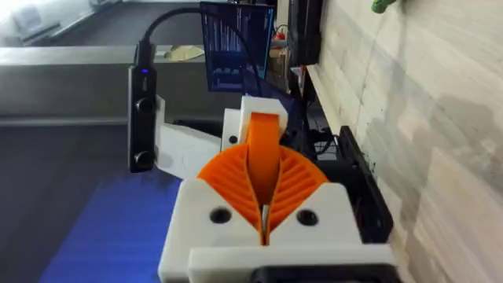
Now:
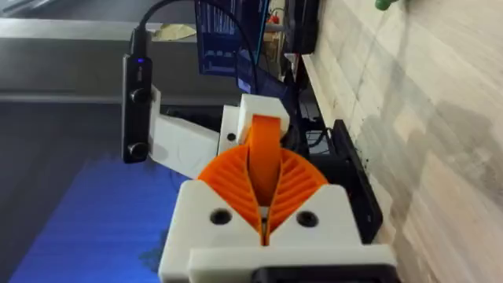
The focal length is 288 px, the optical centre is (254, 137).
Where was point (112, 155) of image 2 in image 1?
[126, 174]
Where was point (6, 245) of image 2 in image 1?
[22, 267]
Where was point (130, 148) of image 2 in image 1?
[136, 157]
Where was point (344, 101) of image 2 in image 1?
[349, 106]
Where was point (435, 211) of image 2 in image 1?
[444, 209]
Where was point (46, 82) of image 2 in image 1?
[62, 106]
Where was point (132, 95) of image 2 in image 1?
[137, 104]
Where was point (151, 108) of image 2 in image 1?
[156, 117]
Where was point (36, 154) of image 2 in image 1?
[52, 176]
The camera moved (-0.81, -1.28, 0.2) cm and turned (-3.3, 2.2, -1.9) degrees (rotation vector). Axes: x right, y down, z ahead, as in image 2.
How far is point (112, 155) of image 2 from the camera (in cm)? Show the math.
Match in image 1: (126, 174)
Lens distortion: small
Corrected for the turn = (126, 174) rotated by (3.3, -2.2, 1.9) degrees = (112, 153)
Disparity in y = 153 - 155 = -2 px, too small to triangulate
Depth by eye ~ 250.2 cm
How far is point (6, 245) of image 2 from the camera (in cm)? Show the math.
Match in image 1: (22, 267)
Lens distortion: small
Corrected for the turn = (22, 267) rotated by (3.3, -2.2, 1.9) degrees = (5, 243)
Disparity in y = 243 - 245 = -2 px, too small to triangulate
Depth by eye ~ 187.1 cm
